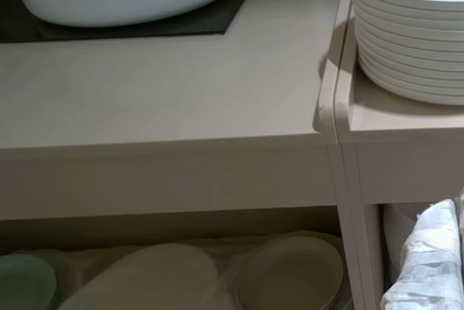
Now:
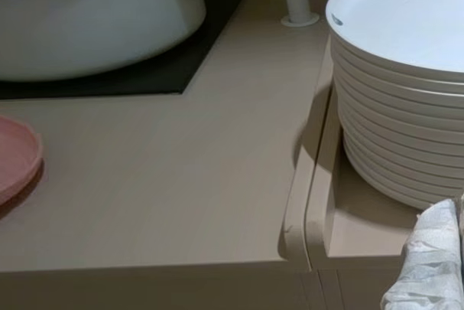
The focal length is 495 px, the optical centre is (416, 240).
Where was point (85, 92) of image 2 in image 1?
[144, 33]
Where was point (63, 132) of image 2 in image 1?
[132, 60]
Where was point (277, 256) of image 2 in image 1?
[311, 129]
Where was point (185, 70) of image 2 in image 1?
[224, 17]
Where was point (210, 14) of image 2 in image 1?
out of view
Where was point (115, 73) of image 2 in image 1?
[166, 20]
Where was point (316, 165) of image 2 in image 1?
[340, 69]
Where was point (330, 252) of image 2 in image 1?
[352, 128]
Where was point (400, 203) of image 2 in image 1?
[402, 97]
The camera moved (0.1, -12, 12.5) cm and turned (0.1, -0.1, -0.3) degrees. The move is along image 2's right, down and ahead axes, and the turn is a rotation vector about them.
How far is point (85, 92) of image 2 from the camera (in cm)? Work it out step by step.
Match in image 1: (144, 33)
Lens distortion: small
Corrected for the turn = (144, 33) rotated by (-0.1, 0.1, 0.3) degrees = (146, 33)
Disparity in x = 146 - 85 = 61 px
Pixels from centre = 146 - 416 = -270 px
Depth = (focal length * move right - pixels from centre * move ahead) / disparity = (495 * 0.1 - (-270) * 12.5) / 61 = (49.5 - (-3375)) / 61 = 3424.5 / 61 = 56.1 cm
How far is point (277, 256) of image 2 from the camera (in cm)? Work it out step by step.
Match in image 1: (311, 129)
Lens distortion: small
Corrected for the turn = (311, 129) rotated by (-0.1, 0.1, 0.3) degrees = (313, 129)
Disparity in y = 129 - 256 = -127 px
Pixels from centre = 129 - 240 = -111 px
Depth = (focal length * move down - pixels from centre * move ahead) / disparity = (495 * (-12) - (-111) * 12.5) / (-127) = (-5940 - (-1387.5)) / (-127) = -4552.5 / (-127) = 35.8 cm
